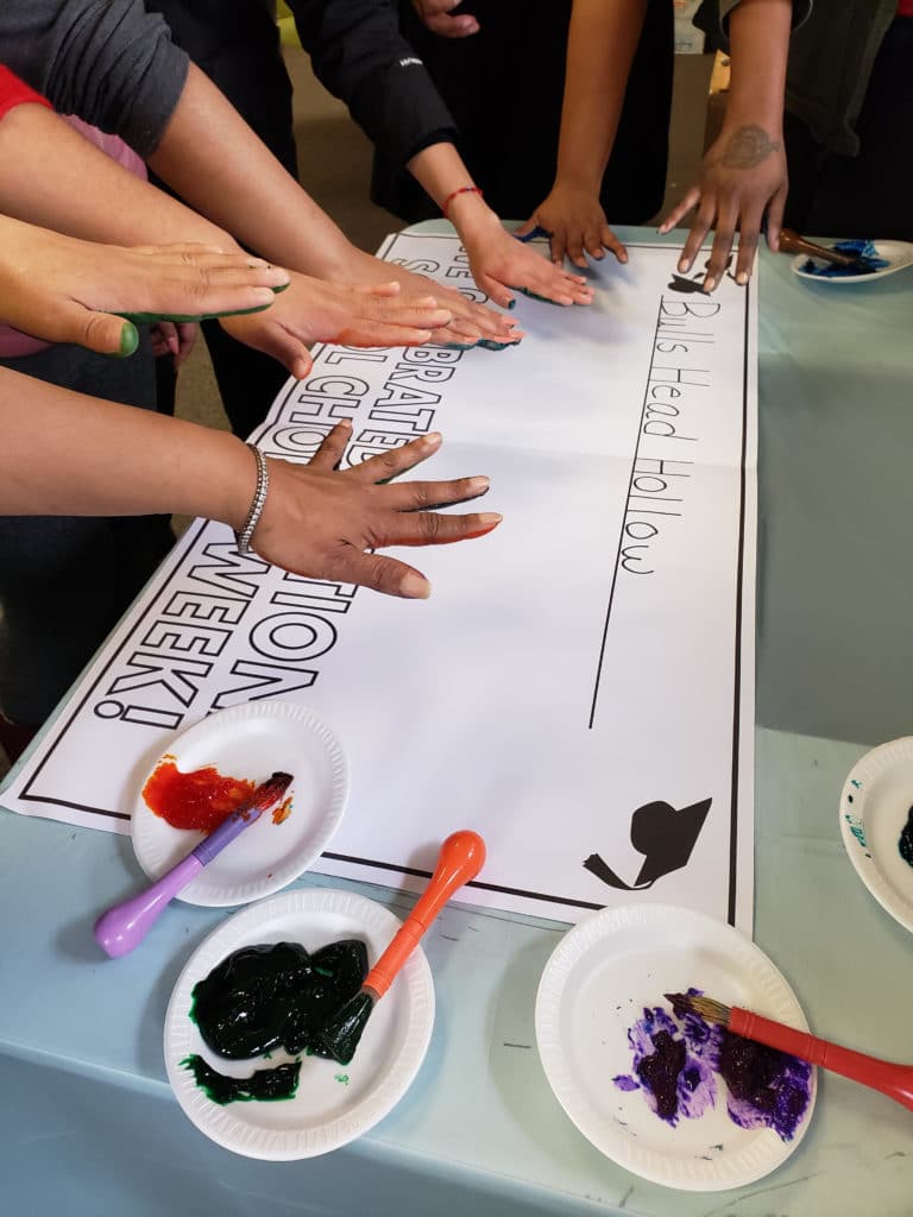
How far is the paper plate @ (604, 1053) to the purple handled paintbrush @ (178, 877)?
The 3D distance between the paper plate @ (604, 1053) and the purple handled paintbrush @ (178, 877) comes to 25.0 cm.
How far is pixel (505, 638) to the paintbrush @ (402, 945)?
The 3D distance between pixel (505, 638) and the paintbrush @ (402, 945) comes to 24.5 cm.
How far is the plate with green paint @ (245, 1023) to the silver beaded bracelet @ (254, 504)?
The 3D distance between the plate with green paint @ (245, 1023) and the silver beaded bracelet @ (254, 504) comes to 33.3 cm.
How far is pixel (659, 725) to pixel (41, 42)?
The 3D distance between pixel (659, 725) and pixel (41, 42) comes to 69.2 cm.
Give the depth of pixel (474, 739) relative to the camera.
The depth of pixel (474, 739) is 65.0 cm.
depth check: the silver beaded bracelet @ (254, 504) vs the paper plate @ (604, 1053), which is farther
Of the silver beaded bracelet @ (254, 504) and the paper plate @ (604, 1053), the camera is farther from the silver beaded bracelet.
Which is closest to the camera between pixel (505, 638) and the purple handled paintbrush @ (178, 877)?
Of the purple handled paintbrush @ (178, 877) and pixel (505, 638), the one nearer the lens is the purple handled paintbrush @ (178, 877).
